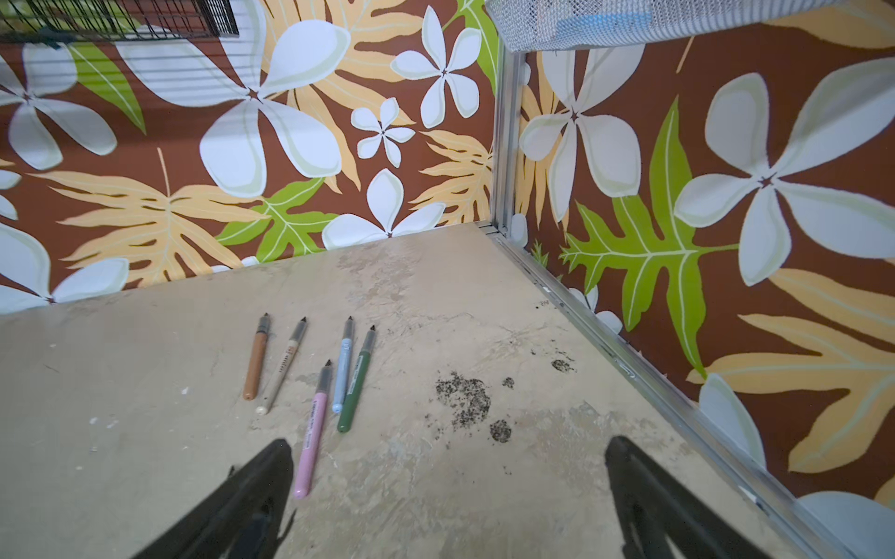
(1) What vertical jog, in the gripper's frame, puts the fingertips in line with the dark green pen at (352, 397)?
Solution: You'd move 13.2 cm down.
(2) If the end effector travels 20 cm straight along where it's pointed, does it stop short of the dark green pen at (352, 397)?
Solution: nope
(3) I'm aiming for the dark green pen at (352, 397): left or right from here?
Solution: My answer: left.
